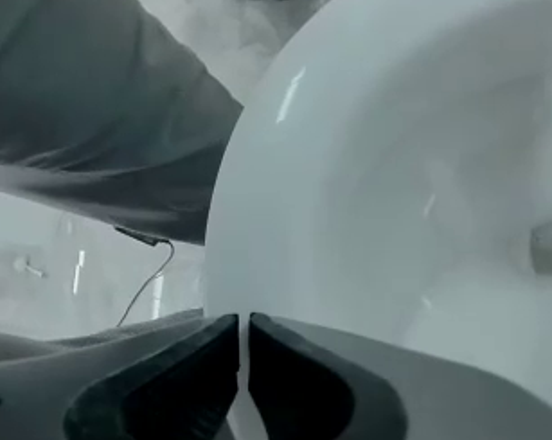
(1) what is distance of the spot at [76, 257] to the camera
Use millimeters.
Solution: about 1119 millimeters
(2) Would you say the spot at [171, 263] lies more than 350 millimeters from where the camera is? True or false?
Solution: true
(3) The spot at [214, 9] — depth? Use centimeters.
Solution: about 82.6 centimeters
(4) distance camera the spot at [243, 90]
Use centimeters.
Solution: about 71.3 centimeters
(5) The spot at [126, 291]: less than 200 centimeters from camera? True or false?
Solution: true
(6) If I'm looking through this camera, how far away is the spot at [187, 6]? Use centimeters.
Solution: about 91.4 centimeters
